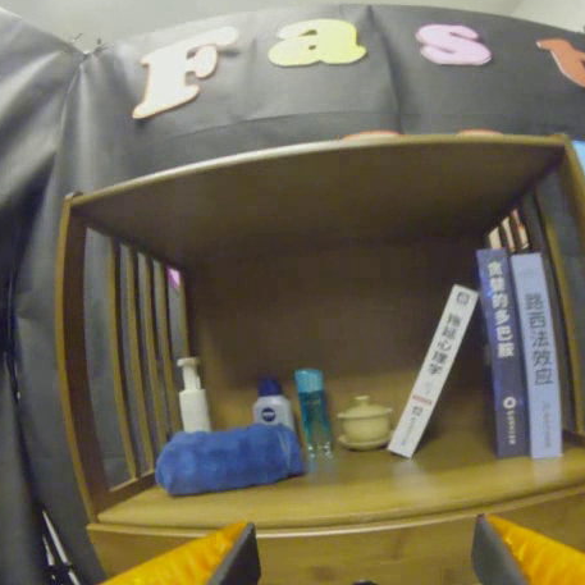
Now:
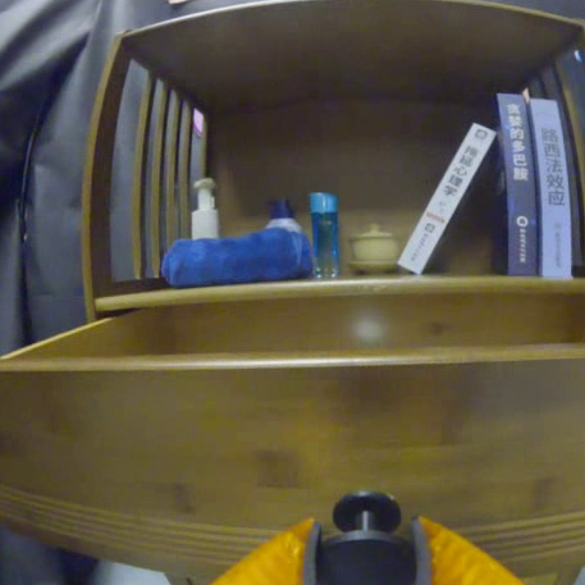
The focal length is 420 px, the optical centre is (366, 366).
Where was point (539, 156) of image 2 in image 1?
[524, 328]
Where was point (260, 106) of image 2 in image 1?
[234, 261]
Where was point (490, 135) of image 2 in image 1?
[472, 298]
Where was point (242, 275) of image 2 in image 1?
[235, 483]
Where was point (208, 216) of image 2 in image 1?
[195, 398]
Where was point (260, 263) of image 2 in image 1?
[251, 471]
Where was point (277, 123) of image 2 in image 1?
[253, 279]
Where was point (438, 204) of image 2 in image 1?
[424, 384]
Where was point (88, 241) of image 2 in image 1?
[78, 459]
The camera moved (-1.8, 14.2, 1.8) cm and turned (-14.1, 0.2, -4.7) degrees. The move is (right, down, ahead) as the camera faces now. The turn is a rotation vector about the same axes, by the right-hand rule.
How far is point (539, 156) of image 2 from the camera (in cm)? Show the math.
Same point in image 1: (524, 328)
Lens distortion: too large to triangulate
Estimated depth ≈ 40.1 cm
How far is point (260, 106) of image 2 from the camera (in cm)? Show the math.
Same point in image 1: (234, 261)
Lens distortion: too large to triangulate
Estimated depth ≈ 59.0 cm
